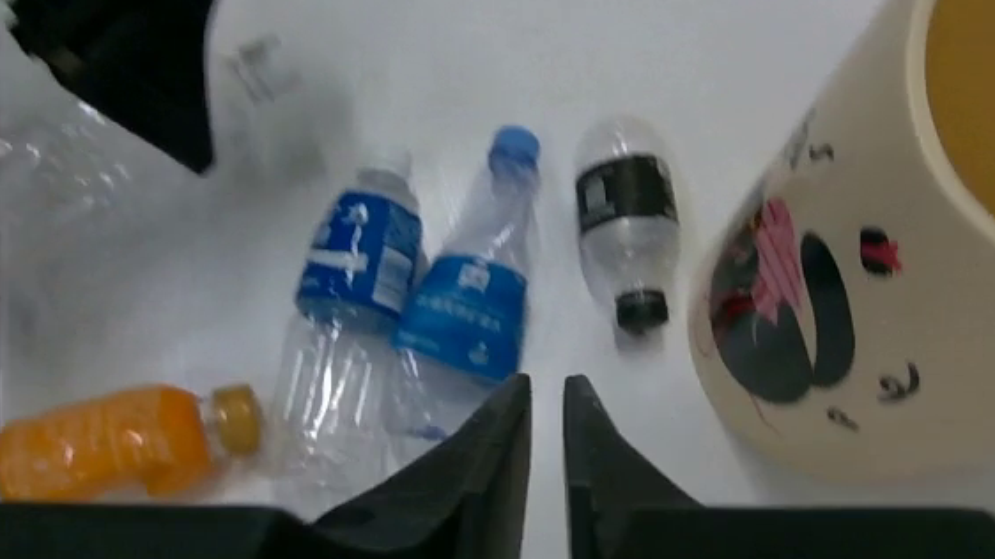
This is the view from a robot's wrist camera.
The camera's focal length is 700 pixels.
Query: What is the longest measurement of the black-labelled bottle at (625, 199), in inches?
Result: 5.6 in
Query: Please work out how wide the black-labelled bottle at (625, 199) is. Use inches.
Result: 2.4 in
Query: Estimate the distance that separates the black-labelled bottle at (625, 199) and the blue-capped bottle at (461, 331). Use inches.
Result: 5.0 in
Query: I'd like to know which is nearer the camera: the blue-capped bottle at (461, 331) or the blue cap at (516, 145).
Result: the blue-capped bottle
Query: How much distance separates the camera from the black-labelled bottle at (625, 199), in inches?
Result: 16.5 in
